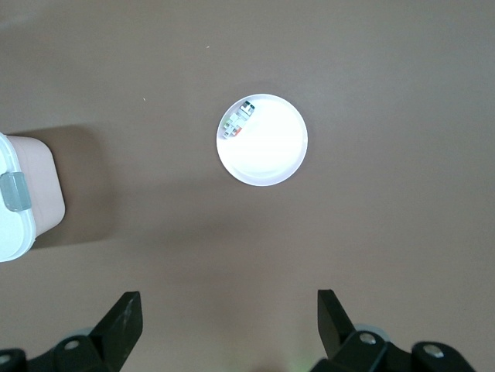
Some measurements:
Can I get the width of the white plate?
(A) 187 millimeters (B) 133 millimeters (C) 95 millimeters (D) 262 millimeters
(A) 187 millimeters
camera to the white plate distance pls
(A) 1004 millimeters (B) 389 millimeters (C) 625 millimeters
(C) 625 millimeters
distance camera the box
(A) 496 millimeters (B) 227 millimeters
(A) 496 millimeters
